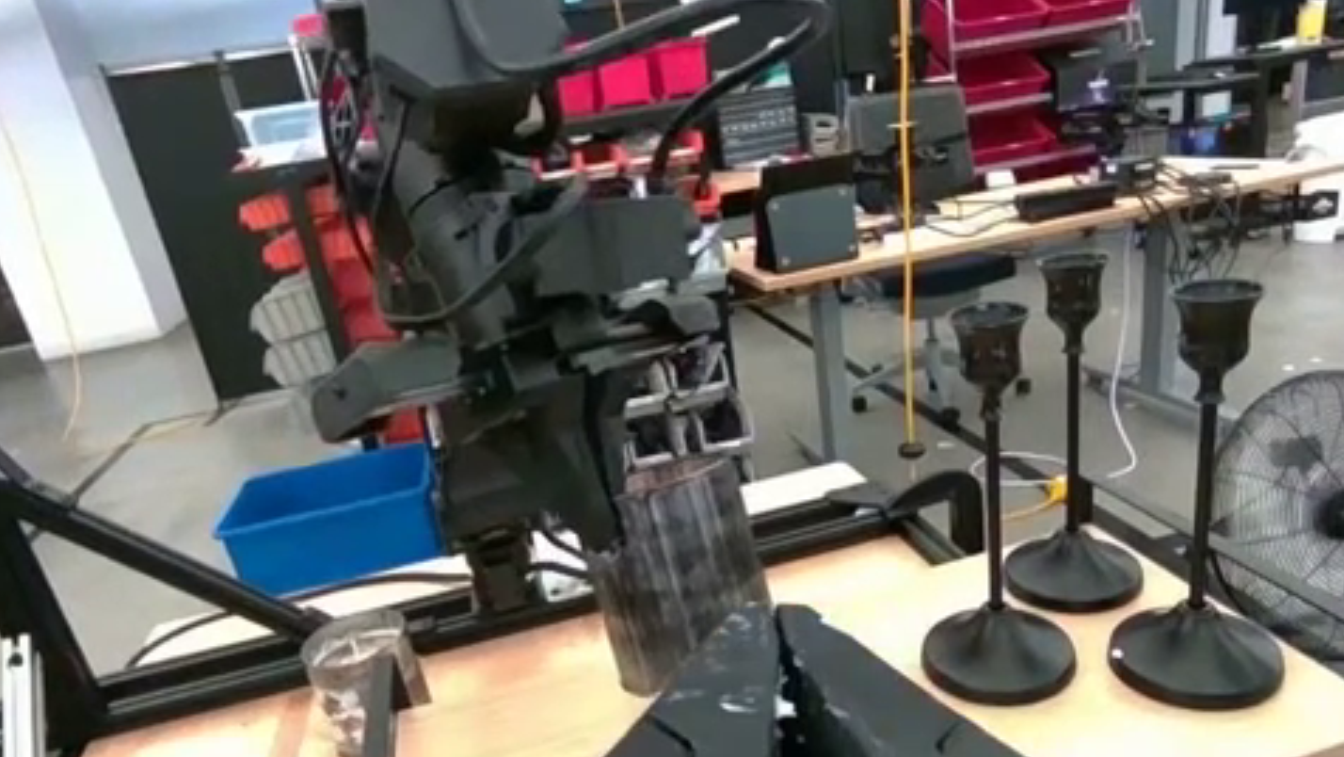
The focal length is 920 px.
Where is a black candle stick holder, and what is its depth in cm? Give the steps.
Location: (1071, 574)
Edges: (1074, 252), (1074, 611)
Size in pixels = 611 − 252 = 359 px
Actual size ≈ 17.3 cm
Distance = focal length × actual size / size in pixels = 920 × 17.3 / 359 = 44.3 cm
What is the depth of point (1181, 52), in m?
4.943
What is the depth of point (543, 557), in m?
0.852
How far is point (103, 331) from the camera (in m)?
4.996
